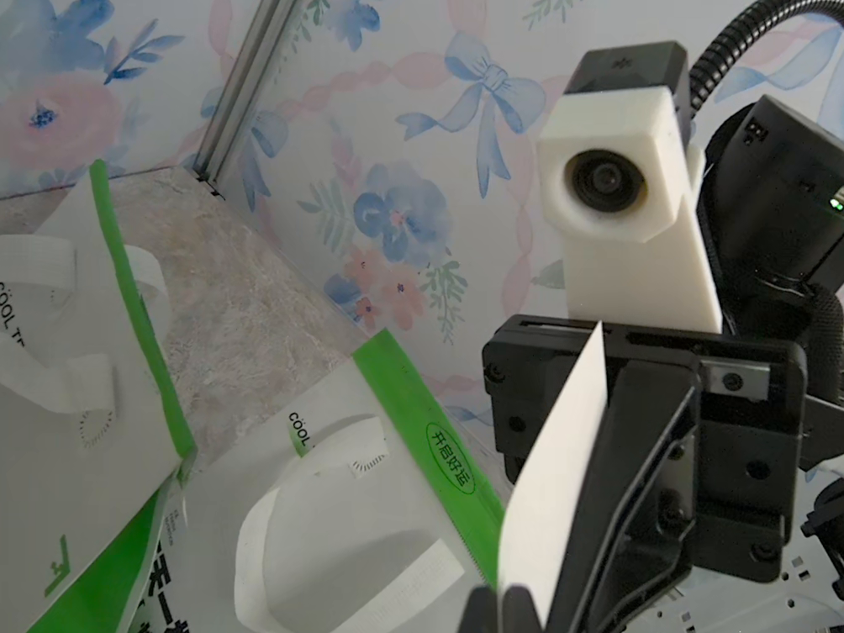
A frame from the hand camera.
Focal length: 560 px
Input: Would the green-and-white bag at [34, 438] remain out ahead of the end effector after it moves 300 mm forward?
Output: No.
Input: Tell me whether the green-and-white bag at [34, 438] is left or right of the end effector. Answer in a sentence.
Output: I'm going with left.
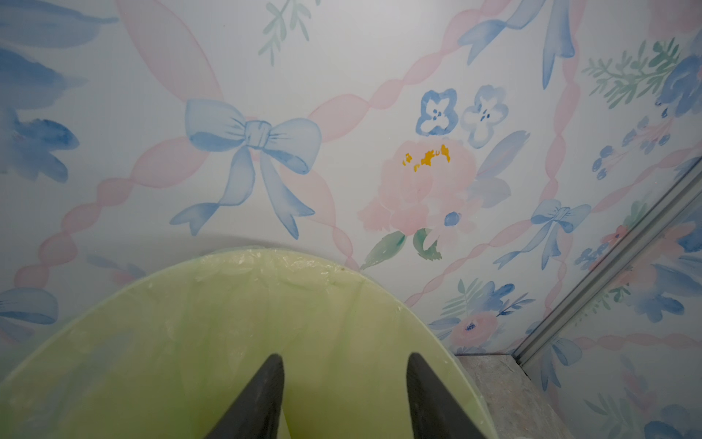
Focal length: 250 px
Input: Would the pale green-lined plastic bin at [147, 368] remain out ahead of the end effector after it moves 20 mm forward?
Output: Yes.
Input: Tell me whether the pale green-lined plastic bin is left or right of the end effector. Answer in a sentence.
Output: I'm going with left.
